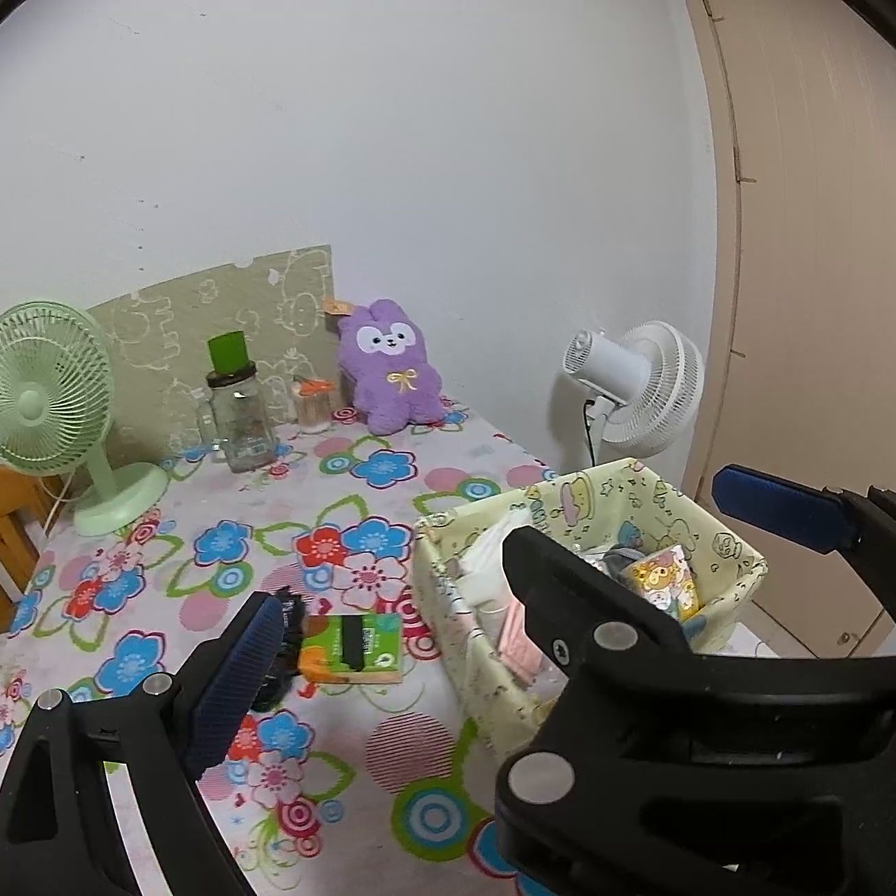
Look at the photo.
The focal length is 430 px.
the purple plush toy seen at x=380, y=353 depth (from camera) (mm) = 597
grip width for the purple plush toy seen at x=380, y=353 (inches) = 4.6
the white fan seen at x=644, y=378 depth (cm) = 72.6
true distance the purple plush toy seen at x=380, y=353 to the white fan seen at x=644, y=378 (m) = 0.499
